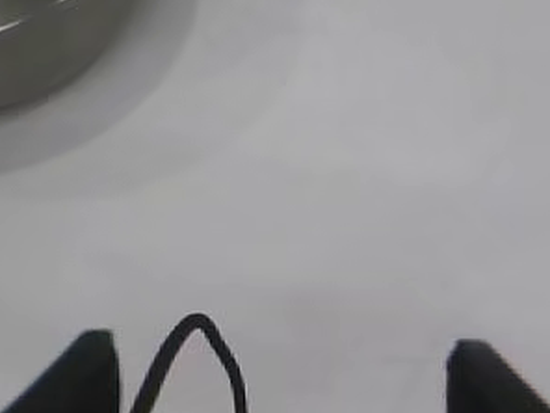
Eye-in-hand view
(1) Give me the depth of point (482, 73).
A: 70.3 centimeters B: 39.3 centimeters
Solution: B: 39.3 centimeters
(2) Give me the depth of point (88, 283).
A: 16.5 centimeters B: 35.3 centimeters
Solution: B: 35.3 centimeters
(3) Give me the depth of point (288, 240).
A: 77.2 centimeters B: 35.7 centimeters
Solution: B: 35.7 centimeters
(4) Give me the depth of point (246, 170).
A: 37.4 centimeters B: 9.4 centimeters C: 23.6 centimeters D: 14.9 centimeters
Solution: A: 37.4 centimeters
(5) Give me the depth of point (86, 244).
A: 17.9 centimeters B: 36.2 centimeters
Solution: B: 36.2 centimeters
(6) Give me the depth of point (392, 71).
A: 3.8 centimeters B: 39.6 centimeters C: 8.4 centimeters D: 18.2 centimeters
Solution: B: 39.6 centimeters
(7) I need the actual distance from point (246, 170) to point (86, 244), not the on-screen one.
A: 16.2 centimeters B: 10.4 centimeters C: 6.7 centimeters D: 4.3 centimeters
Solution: C: 6.7 centimeters
